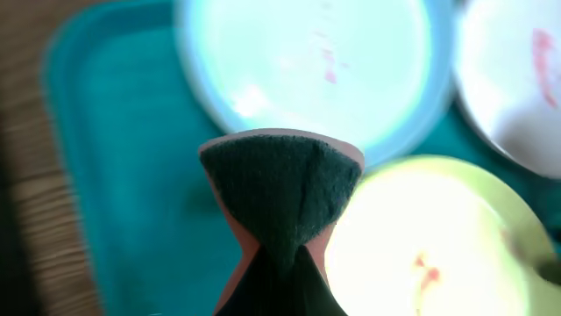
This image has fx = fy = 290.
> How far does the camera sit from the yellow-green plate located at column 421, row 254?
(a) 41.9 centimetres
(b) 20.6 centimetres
b
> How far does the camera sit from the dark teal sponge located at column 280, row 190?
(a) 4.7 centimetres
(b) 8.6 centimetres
b
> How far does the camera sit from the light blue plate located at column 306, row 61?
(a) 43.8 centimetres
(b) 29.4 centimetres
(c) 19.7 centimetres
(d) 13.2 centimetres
c
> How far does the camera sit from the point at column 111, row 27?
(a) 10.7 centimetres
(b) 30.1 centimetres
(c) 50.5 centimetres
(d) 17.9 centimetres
d
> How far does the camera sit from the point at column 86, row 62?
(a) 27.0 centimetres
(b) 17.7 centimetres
b
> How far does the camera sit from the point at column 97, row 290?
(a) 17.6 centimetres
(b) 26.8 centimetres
a
